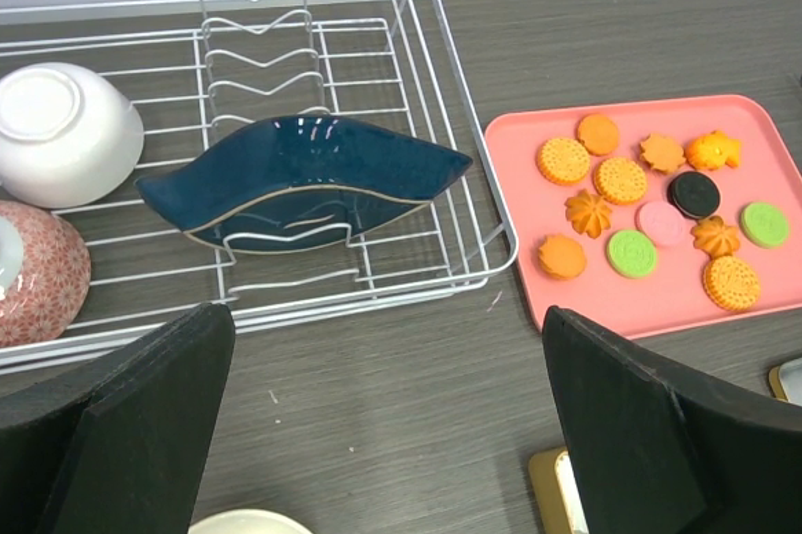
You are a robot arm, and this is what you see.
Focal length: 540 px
Given the blue dish at pixel (x=289, y=176) and the patterned bowl at pixel (x=22, y=259), the object closer to the gripper's fingertips is the blue dish.
The answer for where the white bowl at pixel (x=59, y=135) is vertically in the image relative to the patterned bowl at pixel (x=22, y=259) is up.
In this photo, the way the pink tray at pixel (x=662, y=303) must go, left or right, to reach the patterned bowl at pixel (x=22, y=259) is left.
With respect to the white bowl at pixel (x=59, y=135), the fingertips show up on the right side of the frame.
the blue dish at pixel (x=289, y=176) is the destination; in depth from the camera, the pink tray at pixel (x=662, y=303) goes closer
